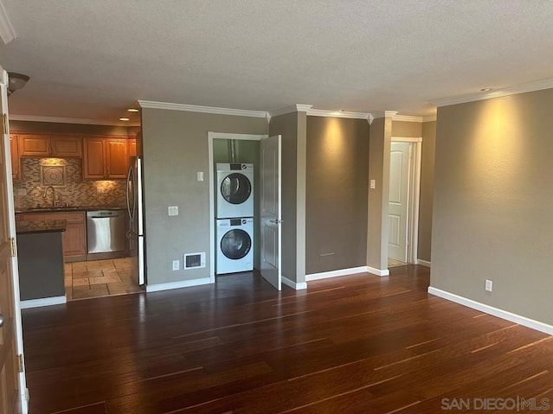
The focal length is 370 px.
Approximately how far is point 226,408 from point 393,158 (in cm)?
519

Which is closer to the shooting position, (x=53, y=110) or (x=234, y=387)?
(x=234, y=387)

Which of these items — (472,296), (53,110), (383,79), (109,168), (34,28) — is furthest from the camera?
(109,168)

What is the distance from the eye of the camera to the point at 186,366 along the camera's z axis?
2950mm

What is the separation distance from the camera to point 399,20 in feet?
6.78

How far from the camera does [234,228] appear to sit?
561 cm

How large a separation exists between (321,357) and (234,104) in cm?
313

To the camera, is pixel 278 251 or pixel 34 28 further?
pixel 278 251

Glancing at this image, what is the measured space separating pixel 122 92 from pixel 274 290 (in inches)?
117

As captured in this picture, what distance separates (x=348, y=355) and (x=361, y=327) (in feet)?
2.09

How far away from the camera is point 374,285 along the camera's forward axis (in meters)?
5.07

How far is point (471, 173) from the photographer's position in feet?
13.7

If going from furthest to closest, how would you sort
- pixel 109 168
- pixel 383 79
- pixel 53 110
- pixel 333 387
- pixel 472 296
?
pixel 109 168, pixel 53 110, pixel 472 296, pixel 383 79, pixel 333 387

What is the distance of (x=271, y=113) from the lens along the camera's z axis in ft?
17.4

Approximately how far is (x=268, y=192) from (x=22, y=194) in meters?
4.50

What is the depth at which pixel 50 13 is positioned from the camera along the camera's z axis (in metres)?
2.02

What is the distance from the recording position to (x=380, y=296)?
4.60 metres

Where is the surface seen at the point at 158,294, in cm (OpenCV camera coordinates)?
(-149, 111, 472)

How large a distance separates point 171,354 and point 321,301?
194cm

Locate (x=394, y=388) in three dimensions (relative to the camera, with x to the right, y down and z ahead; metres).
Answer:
(0.83, 1.28, 2.62)

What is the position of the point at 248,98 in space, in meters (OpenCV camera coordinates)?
(-0.32, -1.26, 4.33)

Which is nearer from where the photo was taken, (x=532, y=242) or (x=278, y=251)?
(x=532, y=242)

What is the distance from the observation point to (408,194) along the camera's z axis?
620cm
